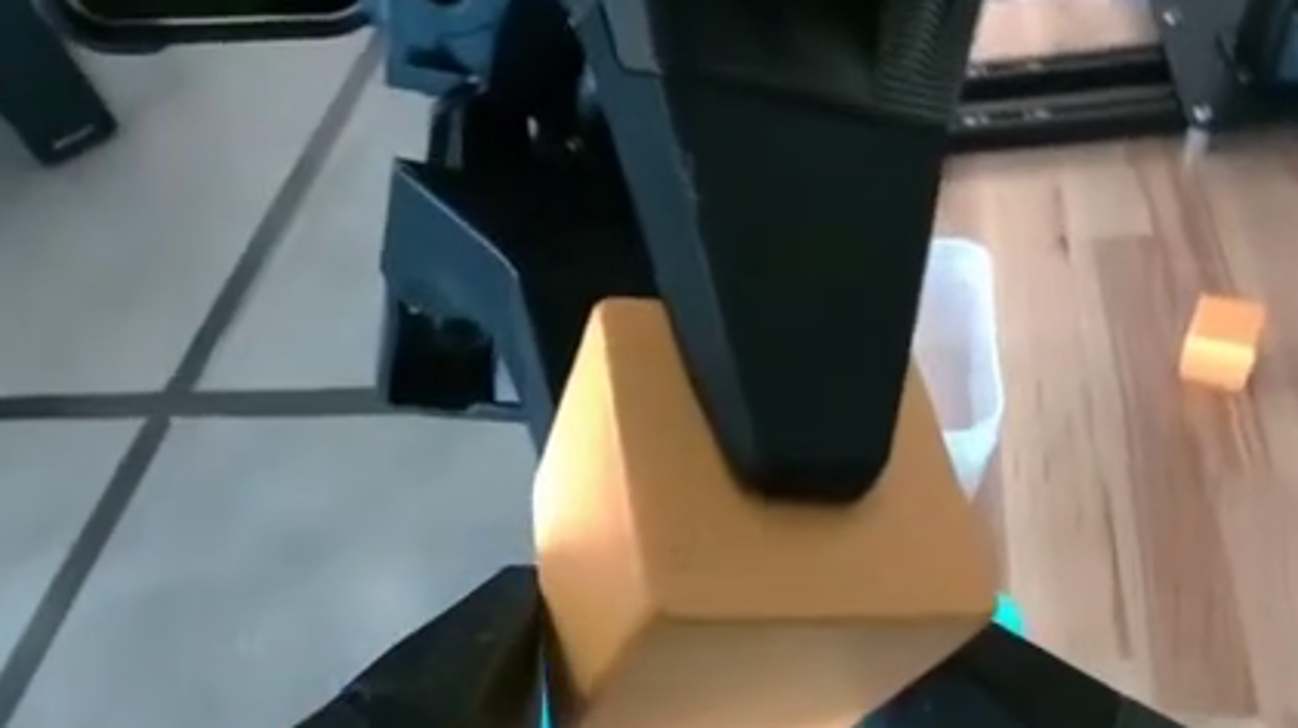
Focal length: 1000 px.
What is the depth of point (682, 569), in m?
0.07
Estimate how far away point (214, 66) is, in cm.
321.5
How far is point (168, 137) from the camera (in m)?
2.97
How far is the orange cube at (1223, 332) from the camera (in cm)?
48.3
